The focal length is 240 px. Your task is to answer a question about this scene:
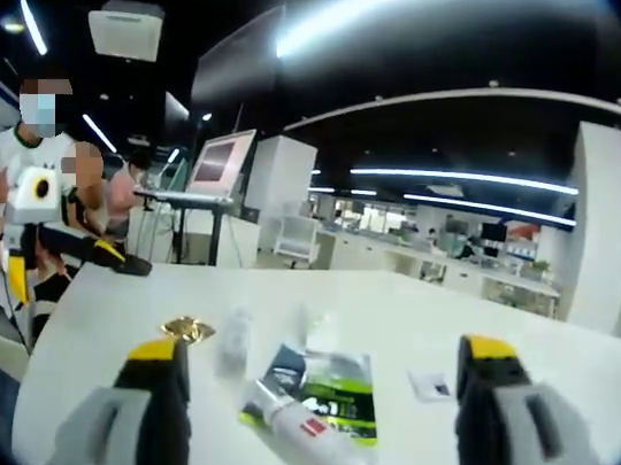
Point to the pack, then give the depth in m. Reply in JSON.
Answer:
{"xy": [328, 389], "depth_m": 0.212}

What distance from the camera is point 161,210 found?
1.65 meters

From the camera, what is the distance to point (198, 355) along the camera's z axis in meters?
0.23

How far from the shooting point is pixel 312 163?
5381mm

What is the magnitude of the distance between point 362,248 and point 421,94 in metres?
2.15

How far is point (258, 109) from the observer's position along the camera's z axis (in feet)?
13.79

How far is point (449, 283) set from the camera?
1.97 m

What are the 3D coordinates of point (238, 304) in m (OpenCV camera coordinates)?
(-0.131, 0.130, 0.409)

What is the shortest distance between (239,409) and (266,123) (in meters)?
5.33

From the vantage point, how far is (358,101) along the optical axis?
125.44 inches

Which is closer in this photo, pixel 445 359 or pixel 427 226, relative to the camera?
pixel 445 359

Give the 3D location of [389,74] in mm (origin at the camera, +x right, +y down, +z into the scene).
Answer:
(927, -1927, 2344)

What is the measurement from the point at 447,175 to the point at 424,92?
7.991 feet

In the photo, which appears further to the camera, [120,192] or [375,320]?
[120,192]

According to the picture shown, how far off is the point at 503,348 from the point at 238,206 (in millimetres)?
5687

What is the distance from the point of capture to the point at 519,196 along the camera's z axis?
377.0 centimetres

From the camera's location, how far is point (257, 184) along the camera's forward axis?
522.7 cm

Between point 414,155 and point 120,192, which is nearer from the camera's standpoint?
point 120,192
